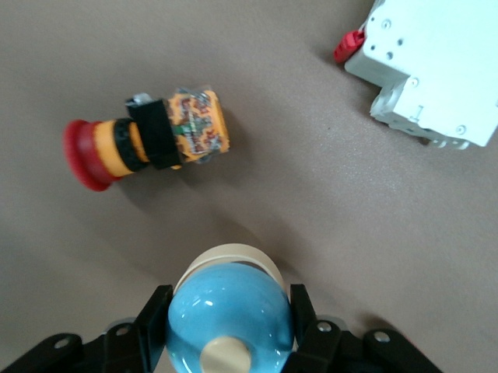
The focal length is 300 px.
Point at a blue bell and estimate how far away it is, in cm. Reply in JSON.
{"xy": [229, 310], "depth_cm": 11.8}
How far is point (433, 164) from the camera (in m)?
0.164
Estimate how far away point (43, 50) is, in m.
0.169
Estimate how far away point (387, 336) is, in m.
0.102
